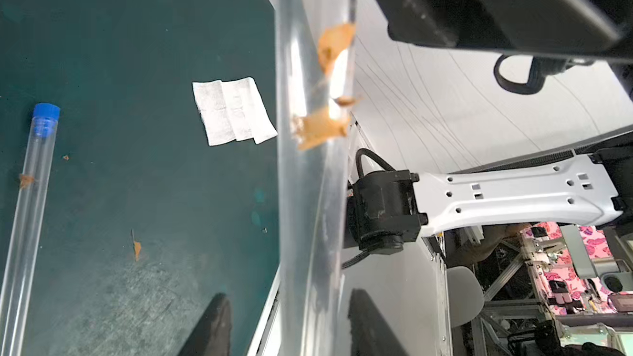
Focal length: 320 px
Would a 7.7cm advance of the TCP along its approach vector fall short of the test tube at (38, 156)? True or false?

true

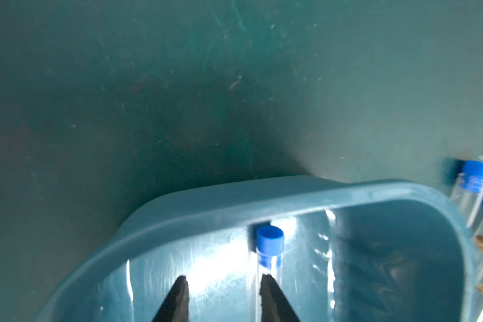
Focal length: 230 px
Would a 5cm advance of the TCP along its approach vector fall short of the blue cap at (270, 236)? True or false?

false

